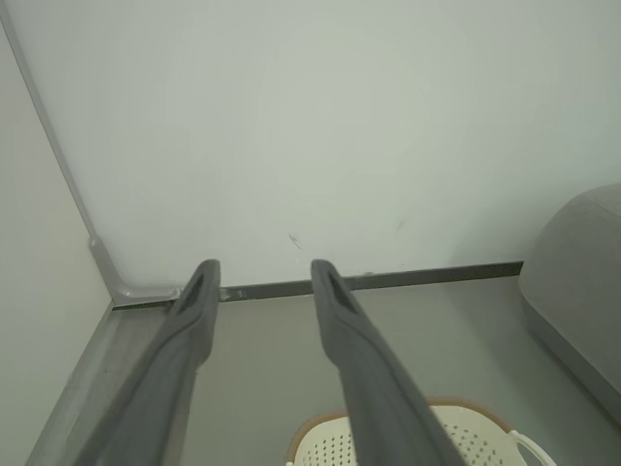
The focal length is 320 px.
(1) Need the camera-distance difference: the spot at pixel [497, 256] minus the spot at pixel [13, 104]. Use a full sentence.
Solution: How much farther the spot at pixel [497, 256] is than the spot at pixel [13, 104] from the camera: 39.1 cm.
(2) Verify: the spot at pixel [598, 105] has smaller depth from the camera than the spot at pixel [16, 69]. Write 1 for yes and 0 for no.
Solution: 0
(3) Tell me the distance between the camera and the spot at pixel [241, 373]. Use a full sentence.
Solution: In this image, the depth of the spot at pixel [241, 373] is roughly 68.2 cm.
(4) Looking at this photo, what's the depth of the spot at pixel [576, 433]? Use a full sentence.
Solution: The camera is separated from the spot at pixel [576, 433] by 57.3 cm.
